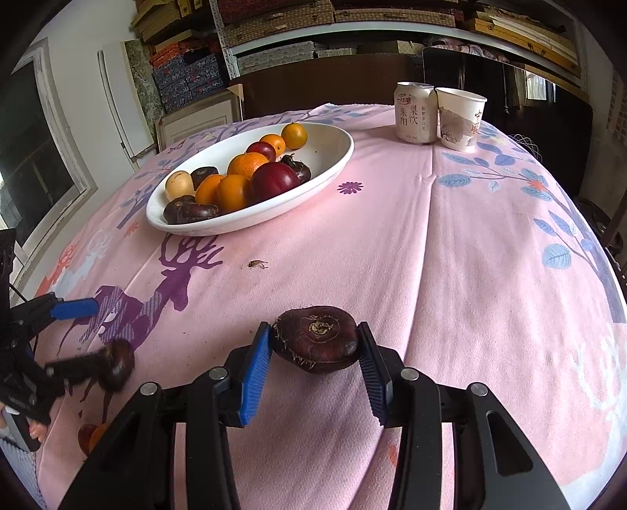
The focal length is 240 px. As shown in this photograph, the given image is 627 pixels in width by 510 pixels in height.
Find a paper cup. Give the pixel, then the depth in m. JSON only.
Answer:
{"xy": [459, 118], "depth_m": 0.227}

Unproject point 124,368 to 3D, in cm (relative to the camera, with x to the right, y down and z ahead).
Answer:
(-13.8, 7.3, 12.2)

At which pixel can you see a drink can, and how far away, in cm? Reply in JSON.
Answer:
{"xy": [415, 112], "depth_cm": 25.8}

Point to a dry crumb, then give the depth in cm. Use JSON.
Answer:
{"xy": [257, 263], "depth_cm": 18.3}

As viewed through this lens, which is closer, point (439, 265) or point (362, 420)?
point (362, 420)

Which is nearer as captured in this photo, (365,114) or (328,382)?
(328,382)

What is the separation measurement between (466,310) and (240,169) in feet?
0.75

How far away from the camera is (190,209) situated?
0.18 metres

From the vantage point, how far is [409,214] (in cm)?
19.2

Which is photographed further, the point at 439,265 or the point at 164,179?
the point at 164,179

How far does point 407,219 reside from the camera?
18.8 centimetres

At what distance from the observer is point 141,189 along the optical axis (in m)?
0.38

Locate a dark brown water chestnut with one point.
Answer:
(318, 339)

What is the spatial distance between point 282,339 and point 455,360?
0.304ft

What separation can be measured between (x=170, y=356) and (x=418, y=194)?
0.25 meters

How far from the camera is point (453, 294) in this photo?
0.14 m

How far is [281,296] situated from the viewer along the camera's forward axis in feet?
0.53

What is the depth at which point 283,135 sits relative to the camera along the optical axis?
29.5 centimetres

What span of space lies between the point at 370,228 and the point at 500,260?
0.11 meters

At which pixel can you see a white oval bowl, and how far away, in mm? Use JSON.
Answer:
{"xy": [329, 153], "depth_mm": 274}

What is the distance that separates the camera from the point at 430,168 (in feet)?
0.78

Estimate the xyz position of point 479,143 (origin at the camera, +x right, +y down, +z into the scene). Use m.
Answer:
(0.249, -0.188, 0.268)
